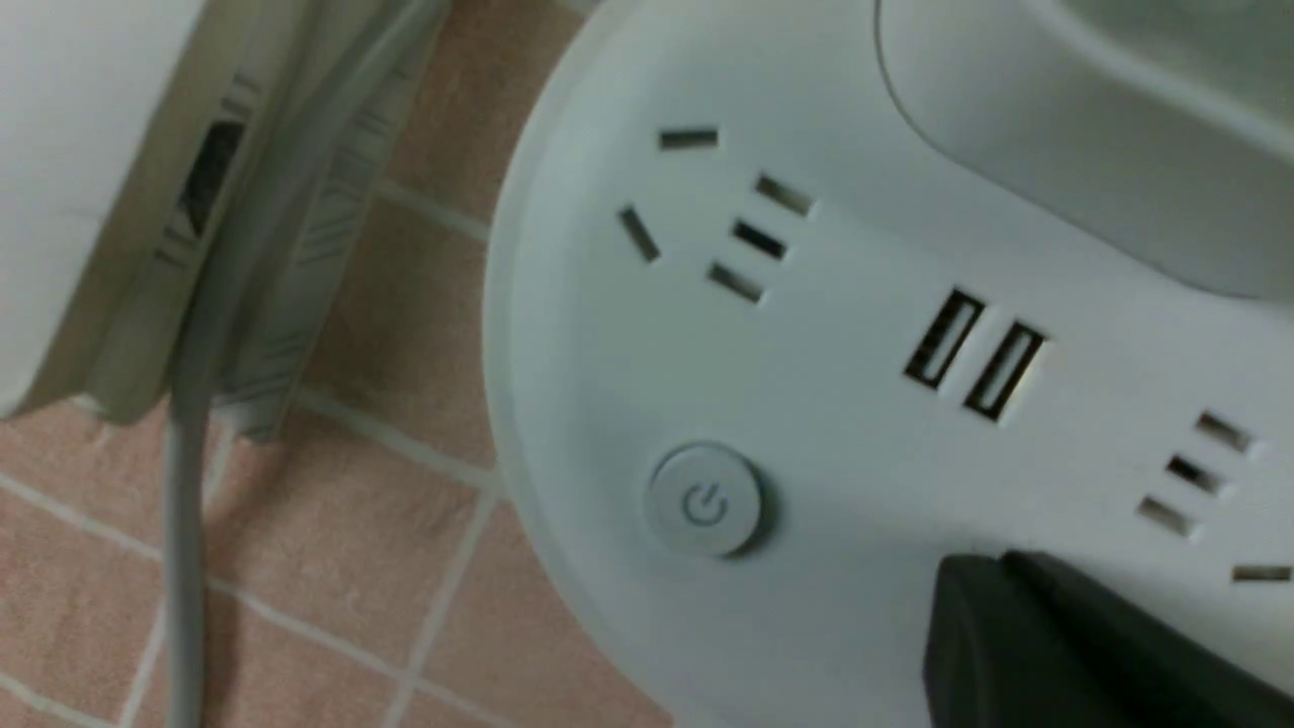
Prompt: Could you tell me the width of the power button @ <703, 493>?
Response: About 1.6 cm across.

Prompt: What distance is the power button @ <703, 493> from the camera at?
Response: That's 12.7 cm.

